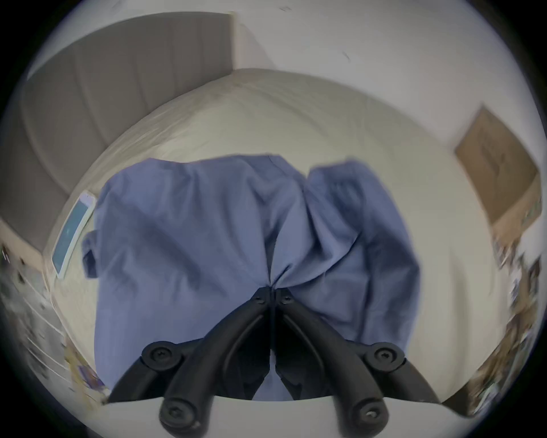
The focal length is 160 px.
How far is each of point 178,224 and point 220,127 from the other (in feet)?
0.649

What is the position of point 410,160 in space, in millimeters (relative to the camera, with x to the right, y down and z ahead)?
(304, -131, 258)

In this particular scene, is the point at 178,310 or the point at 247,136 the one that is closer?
the point at 178,310

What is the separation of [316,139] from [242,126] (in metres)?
0.133

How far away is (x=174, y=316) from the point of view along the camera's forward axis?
0.390 feet

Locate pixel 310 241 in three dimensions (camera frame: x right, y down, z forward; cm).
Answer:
(3.3, 2.0, 14.4)

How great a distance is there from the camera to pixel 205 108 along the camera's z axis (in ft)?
1.008

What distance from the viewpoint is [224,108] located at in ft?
0.987

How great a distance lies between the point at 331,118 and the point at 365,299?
0.346m

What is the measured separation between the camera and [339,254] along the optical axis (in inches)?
5.52

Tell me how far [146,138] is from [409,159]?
57.7 centimetres

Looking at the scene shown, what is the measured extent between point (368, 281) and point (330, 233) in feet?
0.210

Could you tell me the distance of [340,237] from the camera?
5.85 inches

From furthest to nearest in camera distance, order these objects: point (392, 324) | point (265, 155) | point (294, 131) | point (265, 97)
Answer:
point (265, 97)
point (294, 131)
point (265, 155)
point (392, 324)

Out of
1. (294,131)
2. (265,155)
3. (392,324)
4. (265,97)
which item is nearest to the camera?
(392,324)

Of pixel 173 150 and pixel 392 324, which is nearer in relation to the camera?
pixel 392 324

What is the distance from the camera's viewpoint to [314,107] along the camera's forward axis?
32.0 cm

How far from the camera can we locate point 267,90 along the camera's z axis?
14.85 inches

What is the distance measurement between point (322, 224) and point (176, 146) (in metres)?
0.259

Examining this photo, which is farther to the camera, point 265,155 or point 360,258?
point 265,155

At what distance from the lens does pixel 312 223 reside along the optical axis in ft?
0.503

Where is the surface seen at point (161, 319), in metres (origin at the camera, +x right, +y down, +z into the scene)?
(-0.111, 0.099, 0.115)

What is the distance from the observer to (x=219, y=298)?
131 millimetres
